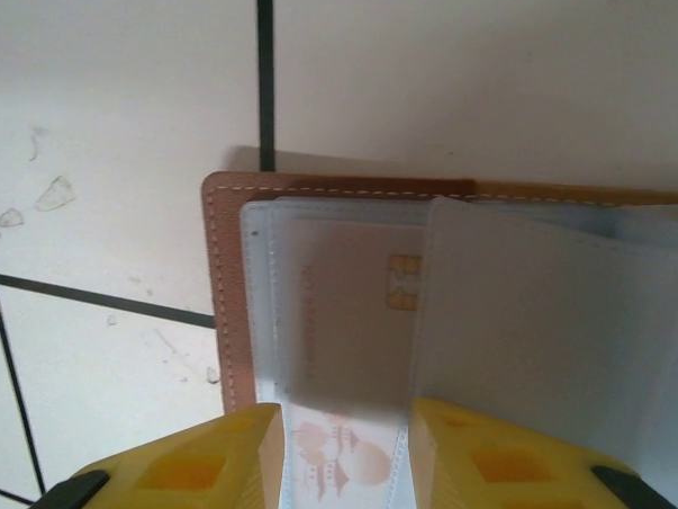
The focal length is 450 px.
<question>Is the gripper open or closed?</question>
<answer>The gripper is open, with a gap between its two yellow fingers.</answer>
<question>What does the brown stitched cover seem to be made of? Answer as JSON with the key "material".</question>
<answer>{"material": "leather or imitation leather"}</answer>
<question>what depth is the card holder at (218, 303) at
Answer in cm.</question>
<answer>10.6 cm</answer>
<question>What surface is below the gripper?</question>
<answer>It is a pale tiled surface with dark grout lines.</answer>
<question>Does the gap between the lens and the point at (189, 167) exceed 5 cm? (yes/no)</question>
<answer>Yes</answer>
